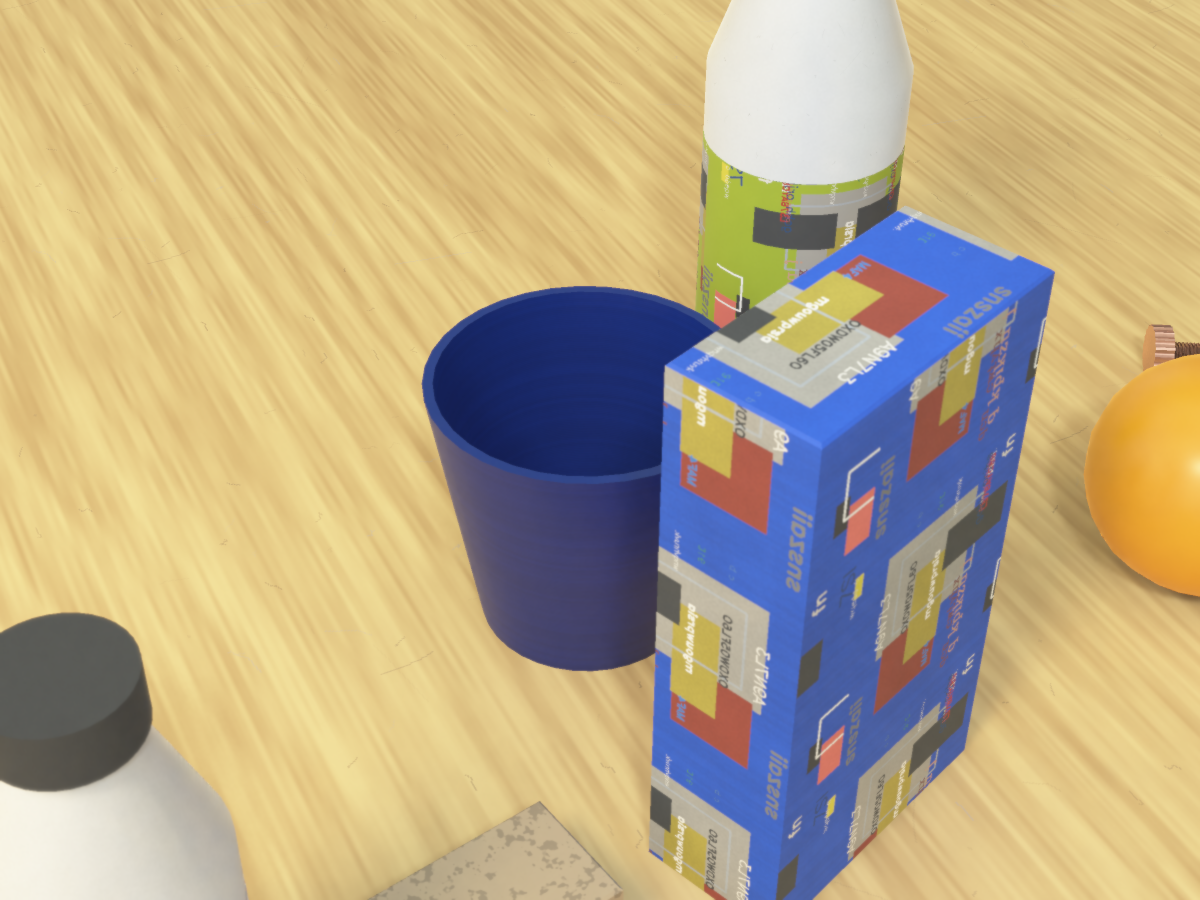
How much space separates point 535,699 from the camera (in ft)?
1.753

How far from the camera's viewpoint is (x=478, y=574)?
537 mm

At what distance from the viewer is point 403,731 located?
52.5 centimetres

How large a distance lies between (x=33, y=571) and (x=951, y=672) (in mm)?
282

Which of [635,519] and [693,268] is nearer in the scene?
[635,519]

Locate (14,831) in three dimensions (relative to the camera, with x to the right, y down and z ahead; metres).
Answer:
(-0.101, 0.066, 0.322)

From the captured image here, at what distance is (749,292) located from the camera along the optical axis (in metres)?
0.563

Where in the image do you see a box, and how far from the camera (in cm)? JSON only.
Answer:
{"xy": [833, 550], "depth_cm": 39.5}

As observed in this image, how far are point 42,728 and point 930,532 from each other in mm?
210

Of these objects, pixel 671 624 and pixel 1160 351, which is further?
pixel 1160 351

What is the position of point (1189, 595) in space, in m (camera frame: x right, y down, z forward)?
(0.180, 0.044, 0.569)

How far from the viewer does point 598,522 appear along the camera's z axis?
1.615 feet

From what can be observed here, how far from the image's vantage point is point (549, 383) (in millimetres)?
561

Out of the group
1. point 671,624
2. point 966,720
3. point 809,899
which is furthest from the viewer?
point 966,720

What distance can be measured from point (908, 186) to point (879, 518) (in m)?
0.375

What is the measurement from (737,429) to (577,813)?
15.9 cm

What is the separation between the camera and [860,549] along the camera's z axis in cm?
40.5

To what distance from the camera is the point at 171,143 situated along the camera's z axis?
0.779 meters
